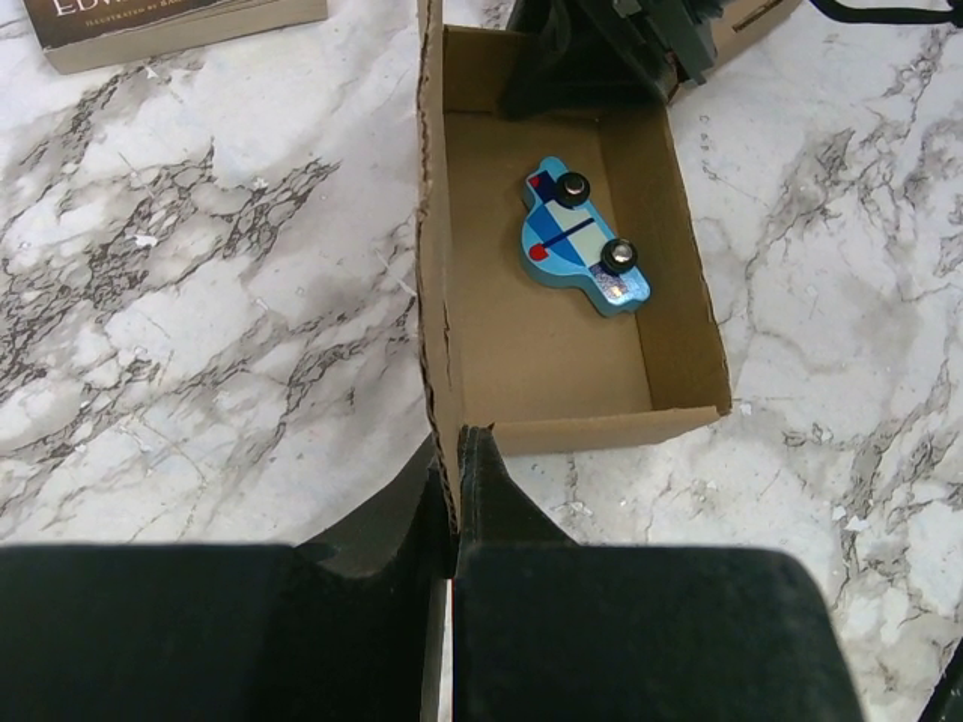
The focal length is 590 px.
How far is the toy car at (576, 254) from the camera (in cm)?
27.3
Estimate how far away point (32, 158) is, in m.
0.254
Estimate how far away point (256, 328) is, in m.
0.255
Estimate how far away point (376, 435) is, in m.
0.253
